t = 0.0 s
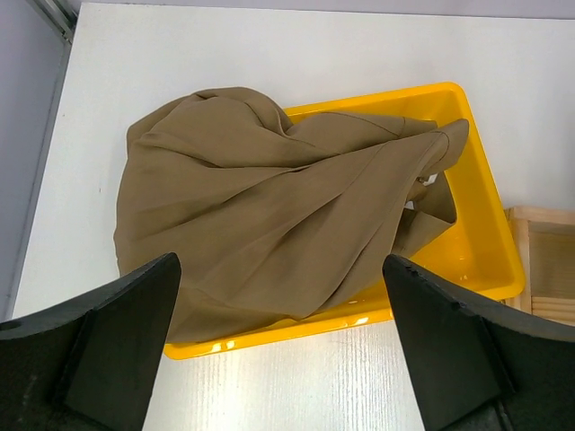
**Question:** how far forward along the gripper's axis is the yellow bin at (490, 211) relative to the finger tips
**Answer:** Approximately 169 millimeters.

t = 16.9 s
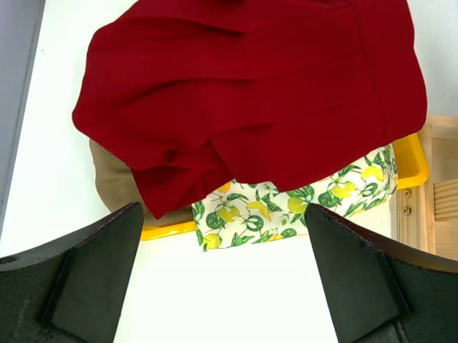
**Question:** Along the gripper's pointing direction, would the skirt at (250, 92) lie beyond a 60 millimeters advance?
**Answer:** Yes.

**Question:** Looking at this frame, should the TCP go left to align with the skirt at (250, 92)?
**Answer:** No.

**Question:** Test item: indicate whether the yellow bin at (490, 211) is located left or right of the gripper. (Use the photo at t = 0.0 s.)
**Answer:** Right.

